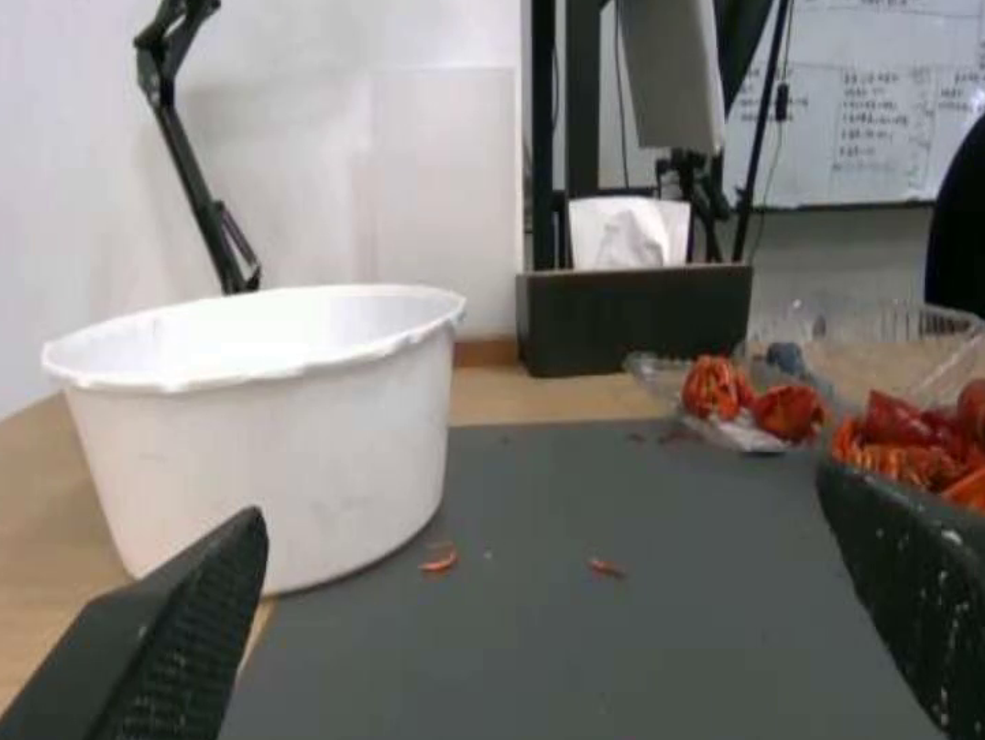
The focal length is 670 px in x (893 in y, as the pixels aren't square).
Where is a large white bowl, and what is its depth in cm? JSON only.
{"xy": [265, 414], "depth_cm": 29.2}
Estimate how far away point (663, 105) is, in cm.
140.4
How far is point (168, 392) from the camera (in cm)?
28.1
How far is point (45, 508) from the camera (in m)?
0.44
